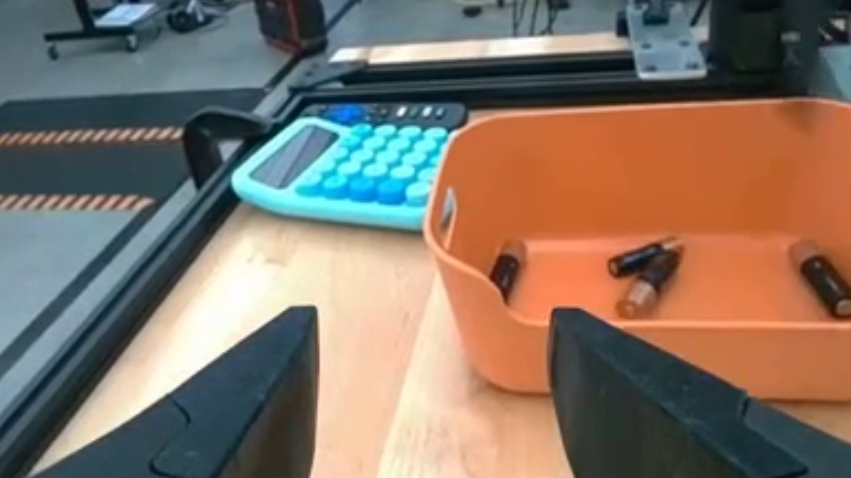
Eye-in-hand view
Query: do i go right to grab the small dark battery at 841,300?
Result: Yes.
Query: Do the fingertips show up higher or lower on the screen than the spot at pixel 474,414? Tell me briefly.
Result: The fingertips are higher in the camera image.
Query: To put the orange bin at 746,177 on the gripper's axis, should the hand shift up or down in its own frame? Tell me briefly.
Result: Go down.
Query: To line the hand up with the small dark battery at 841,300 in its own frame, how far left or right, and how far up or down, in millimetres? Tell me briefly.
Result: Shift 199mm right and 95mm down.
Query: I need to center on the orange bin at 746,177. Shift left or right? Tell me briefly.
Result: Right.
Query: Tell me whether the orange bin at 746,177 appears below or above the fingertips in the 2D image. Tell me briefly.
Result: The orange bin at 746,177 appears above the fingertips in the 2D image.
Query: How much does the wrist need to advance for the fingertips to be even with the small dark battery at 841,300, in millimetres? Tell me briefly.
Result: 195mm more.
